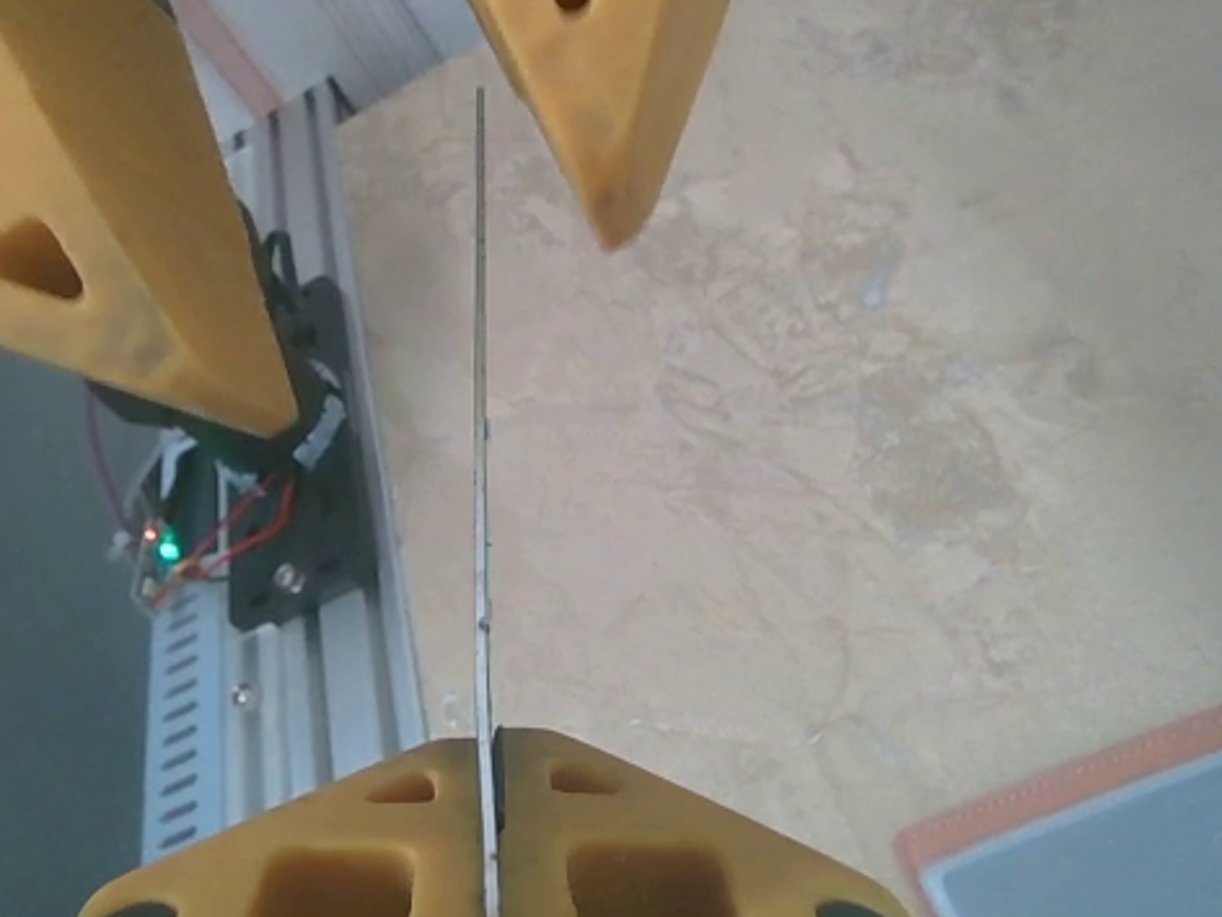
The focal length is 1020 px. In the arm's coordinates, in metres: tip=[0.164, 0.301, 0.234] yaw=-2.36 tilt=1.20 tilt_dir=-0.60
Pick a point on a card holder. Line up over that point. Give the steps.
Card holder: at (1184, 863)
Going straight down, the gripper lands: below the image
Error right in the image ≈ 0.078 m
Error up in the image ≈ 0.039 m
Image right, in the arm's axes = (cos(yaw), sin(yaw)) = (cos(-2.36), sin(-2.36)) = (-0.710, -0.704)
Image up, in the arm's axes = (-sin(yaw), cos(yaw)) = (0.704, -0.710)
Move = error right × image right + error up × image up = 0.078 × (-0.710, -0.704) + 0.039 × (0.704, -0.710) = (-0.028, -0.083) m
Target = tip + move = (0.164, 0.301) + (-0.028, -0.083) = (0.136, 0.218) m
Distance to move = √((-0.028)² + (-0.083)²) = 0.088 m
Already lined up (within 0.02 m)? 0.088 ≥ 0.02, so no
